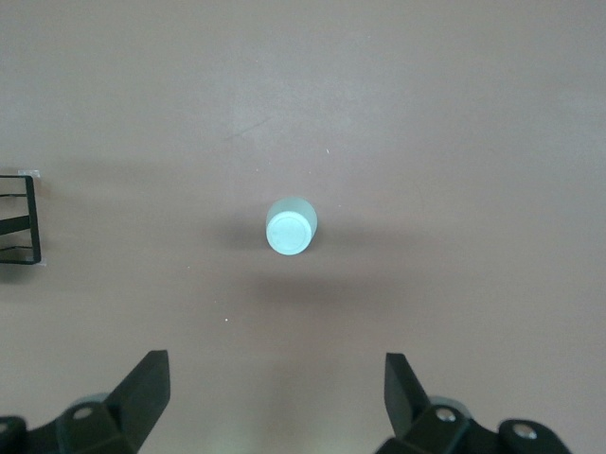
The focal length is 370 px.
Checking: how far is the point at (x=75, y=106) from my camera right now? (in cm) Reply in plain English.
It's about 50.8 cm away.
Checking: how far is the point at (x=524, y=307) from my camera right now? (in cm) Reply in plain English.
It's about 56.2 cm away.
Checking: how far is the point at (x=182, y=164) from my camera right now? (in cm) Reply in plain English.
It's about 52.3 cm away.
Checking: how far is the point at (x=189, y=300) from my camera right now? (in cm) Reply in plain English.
It's about 56.3 cm away.
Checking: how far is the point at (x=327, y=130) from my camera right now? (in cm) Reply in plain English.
It's about 51.3 cm away.
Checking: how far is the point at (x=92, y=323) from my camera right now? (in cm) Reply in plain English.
It's about 57.0 cm away.
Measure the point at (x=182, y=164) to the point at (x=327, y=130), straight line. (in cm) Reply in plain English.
Best guess: 21.2 cm.
